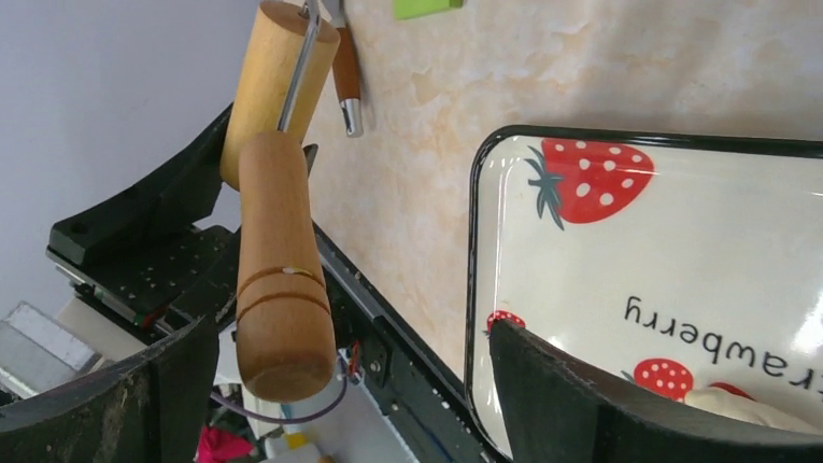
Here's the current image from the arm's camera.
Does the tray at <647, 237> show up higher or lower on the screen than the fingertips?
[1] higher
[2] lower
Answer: [1]
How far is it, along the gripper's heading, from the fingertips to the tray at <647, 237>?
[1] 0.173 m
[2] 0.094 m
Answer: [2]
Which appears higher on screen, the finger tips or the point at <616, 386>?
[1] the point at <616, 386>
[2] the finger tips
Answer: [2]
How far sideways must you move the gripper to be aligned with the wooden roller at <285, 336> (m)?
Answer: Left by 0.018 m
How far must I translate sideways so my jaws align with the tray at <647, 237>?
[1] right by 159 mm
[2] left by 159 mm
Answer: [1]
